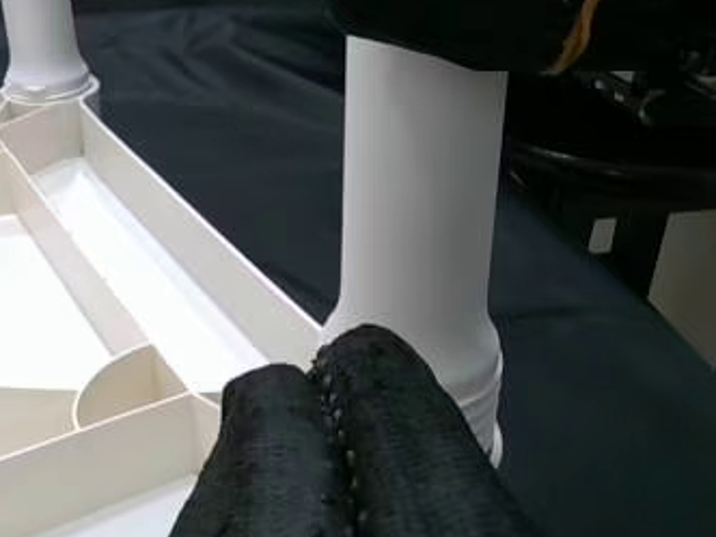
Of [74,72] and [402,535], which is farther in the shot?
[74,72]

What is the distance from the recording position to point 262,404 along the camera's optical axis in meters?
0.082

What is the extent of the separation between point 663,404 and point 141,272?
22.6 cm

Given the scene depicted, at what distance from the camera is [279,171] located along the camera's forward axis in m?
0.496

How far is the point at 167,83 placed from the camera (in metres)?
0.603

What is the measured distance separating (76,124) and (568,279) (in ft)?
0.918

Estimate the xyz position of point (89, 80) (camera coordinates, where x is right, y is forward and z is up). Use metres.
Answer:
(-0.161, 0.514, 0.112)

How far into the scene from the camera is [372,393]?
8.0 centimetres

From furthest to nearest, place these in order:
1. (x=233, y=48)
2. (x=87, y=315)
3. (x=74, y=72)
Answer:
(x=233, y=48) > (x=74, y=72) > (x=87, y=315)

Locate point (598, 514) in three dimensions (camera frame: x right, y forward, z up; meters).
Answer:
(0.077, 0.289, -0.080)

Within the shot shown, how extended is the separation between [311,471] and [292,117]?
501mm

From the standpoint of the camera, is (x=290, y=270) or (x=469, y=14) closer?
(x=469, y=14)

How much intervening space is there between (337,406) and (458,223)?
0.139m

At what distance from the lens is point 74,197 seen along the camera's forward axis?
46.0 centimetres

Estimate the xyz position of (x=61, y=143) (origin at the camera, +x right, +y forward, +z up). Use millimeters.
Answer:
(-167, 482, 71)

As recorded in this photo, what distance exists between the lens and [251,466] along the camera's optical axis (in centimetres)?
7.1

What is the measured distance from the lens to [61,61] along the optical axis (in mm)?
498

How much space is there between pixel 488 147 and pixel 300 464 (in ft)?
0.503

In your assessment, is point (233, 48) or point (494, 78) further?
point (233, 48)

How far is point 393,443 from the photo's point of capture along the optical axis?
7.2 centimetres

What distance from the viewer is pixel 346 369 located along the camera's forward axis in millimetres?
87

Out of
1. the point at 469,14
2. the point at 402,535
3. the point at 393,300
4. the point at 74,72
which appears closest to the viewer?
the point at 402,535

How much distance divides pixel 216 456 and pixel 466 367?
0.532ft
